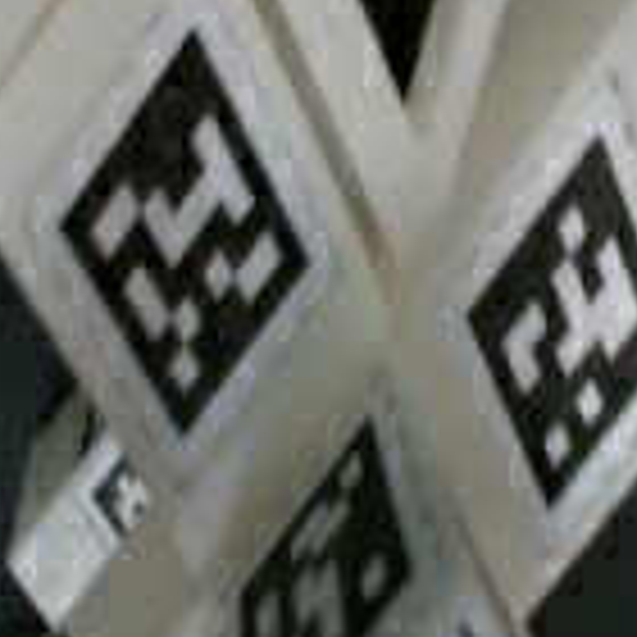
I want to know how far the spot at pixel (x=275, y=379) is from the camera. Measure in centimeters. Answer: In this image, the depth of the spot at pixel (x=275, y=379) is roughly 8.7 centimeters.
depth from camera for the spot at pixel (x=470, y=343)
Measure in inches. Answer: From the lens, the spot at pixel (x=470, y=343) is about 3.5 inches away.
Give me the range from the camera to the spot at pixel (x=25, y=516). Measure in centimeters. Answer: The spot at pixel (x=25, y=516) sits 17.0 centimeters from the camera.
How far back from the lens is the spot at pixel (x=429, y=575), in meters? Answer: The spot at pixel (x=429, y=575) has a depth from the camera of 0.063 meters.
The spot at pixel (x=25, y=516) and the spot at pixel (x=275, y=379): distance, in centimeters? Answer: Measured point to point, the spot at pixel (x=25, y=516) and the spot at pixel (x=275, y=379) are 10.7 centimeters apart.
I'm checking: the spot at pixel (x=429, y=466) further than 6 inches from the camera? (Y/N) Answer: N
